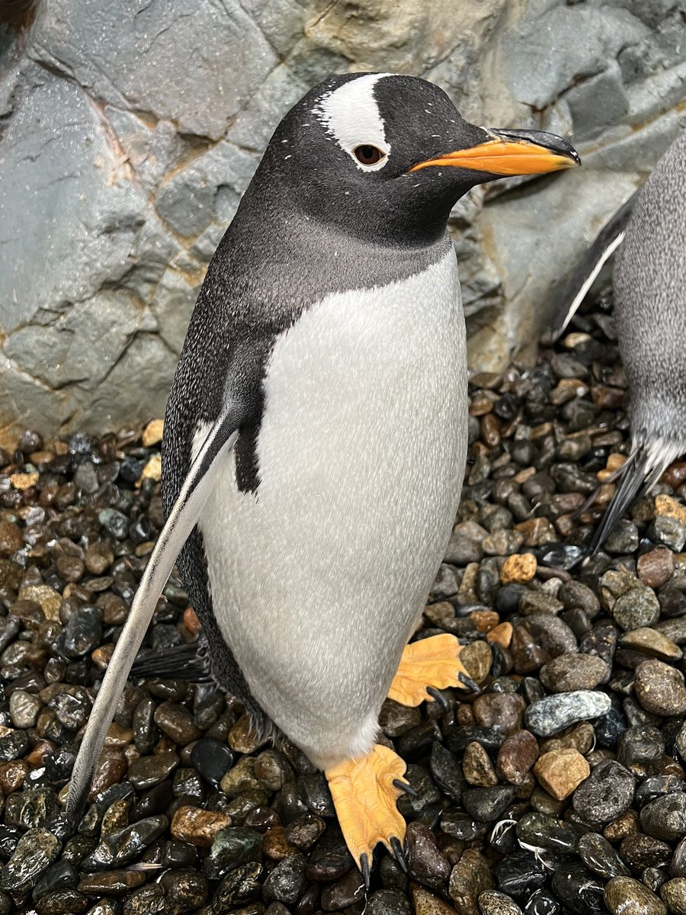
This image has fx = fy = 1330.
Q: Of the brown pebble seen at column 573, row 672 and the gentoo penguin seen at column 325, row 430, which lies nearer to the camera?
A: the gentoo penguin
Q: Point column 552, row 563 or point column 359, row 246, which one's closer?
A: point column 359, row 246
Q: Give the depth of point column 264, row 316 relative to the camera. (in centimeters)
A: 103.6cm
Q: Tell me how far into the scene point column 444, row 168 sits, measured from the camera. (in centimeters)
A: 99.1cm
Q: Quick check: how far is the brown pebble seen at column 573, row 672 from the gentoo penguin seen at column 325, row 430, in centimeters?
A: 37.0cm
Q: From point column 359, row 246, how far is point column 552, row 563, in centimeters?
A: 48.7cm
